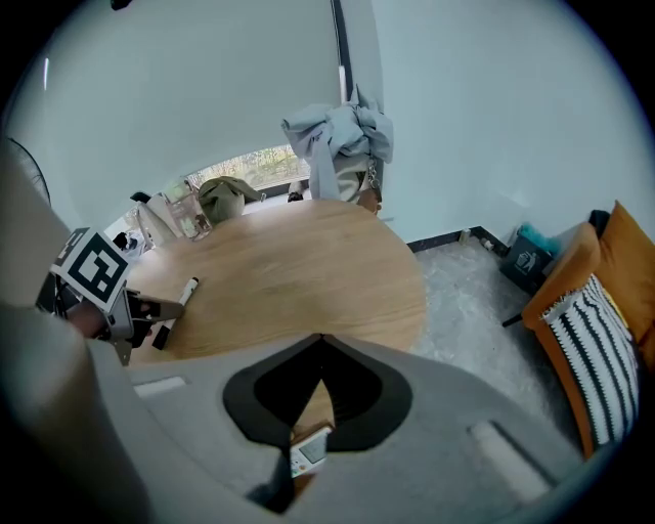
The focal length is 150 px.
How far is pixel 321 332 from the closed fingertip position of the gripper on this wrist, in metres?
0.07

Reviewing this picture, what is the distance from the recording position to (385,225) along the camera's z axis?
31.3 centimetres

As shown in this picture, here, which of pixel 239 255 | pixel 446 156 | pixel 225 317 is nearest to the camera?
pixel 225 317

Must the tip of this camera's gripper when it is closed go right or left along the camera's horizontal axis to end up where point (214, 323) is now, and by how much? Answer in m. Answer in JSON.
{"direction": "left", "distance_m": 0.152}

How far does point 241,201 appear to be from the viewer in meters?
0.60

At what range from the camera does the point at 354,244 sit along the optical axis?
278 mm

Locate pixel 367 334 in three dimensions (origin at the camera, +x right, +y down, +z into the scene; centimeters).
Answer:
(4.9, 8.5, 16.0)

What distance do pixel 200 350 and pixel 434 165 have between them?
90.4 centimetres

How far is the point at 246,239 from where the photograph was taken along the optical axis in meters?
0.34

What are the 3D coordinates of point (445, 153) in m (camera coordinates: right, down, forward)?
(0.522, -0.457, 0.484)

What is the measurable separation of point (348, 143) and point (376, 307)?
1.251 ft

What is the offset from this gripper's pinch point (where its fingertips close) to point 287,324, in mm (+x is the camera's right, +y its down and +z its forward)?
(-39, 29, 73)

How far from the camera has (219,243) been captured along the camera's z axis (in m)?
0.35

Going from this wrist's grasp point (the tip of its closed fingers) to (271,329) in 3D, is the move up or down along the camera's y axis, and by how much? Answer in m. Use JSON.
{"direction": "down", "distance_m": 0.034}

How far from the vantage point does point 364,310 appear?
182 millimetres

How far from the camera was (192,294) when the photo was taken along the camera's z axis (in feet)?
0.76

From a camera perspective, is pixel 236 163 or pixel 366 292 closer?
pixel 366 292

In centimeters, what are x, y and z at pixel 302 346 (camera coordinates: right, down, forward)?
(-1.4, 5.4, 8.8)

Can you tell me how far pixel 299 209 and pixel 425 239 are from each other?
2.524 feet

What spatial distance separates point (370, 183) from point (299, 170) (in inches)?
19.22

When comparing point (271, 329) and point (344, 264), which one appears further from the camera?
point (344, 264)

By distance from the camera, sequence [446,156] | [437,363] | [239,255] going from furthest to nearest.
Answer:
[446,156] > [239,255] > [437,363]

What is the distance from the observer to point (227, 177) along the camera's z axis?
0.49m

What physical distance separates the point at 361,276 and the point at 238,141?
0.74 metres

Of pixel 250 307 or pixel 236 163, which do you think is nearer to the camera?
pixel 250 307

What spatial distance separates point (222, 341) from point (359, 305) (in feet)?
0.61

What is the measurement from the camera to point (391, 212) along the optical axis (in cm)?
64.1
